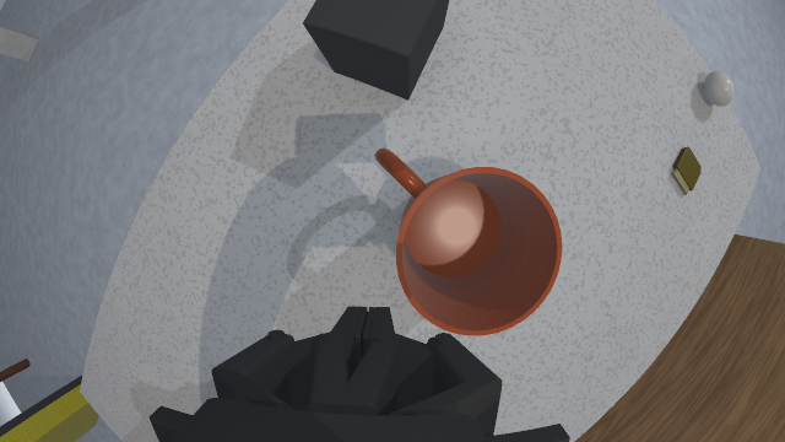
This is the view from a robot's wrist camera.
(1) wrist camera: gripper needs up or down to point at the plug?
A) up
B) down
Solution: A
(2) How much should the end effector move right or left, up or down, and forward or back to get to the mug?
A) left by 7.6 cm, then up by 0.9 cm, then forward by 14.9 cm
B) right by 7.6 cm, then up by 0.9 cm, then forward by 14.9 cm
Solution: B
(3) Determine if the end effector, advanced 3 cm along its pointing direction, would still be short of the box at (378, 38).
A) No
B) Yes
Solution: B
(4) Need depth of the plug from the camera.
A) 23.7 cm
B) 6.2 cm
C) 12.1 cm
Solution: A
